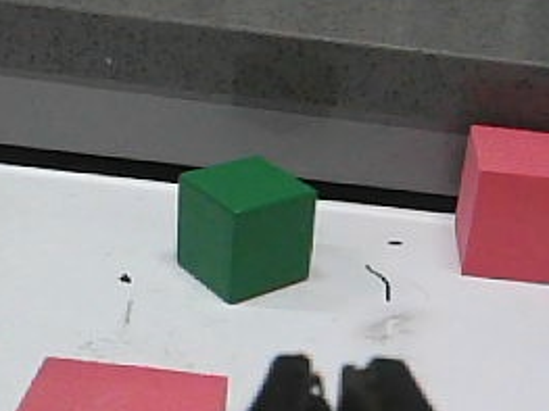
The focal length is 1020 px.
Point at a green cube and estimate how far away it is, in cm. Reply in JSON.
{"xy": [245, 211], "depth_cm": 45.5}
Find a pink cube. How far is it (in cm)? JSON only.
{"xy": [527, 182], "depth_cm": 49.6}
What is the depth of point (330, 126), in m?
0.568
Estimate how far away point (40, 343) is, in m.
0.430
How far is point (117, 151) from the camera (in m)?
0.583
